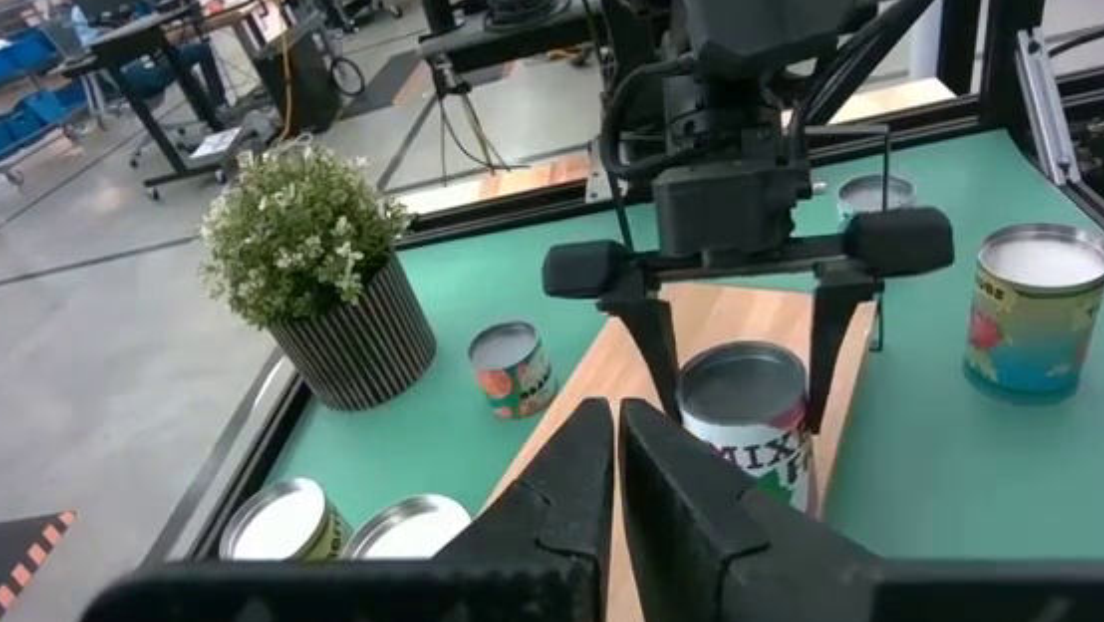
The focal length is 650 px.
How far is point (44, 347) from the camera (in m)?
3.119
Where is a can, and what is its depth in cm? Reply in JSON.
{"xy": [1043, 266], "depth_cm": 38.0}
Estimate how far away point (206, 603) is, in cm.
3.5
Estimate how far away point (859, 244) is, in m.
0.282
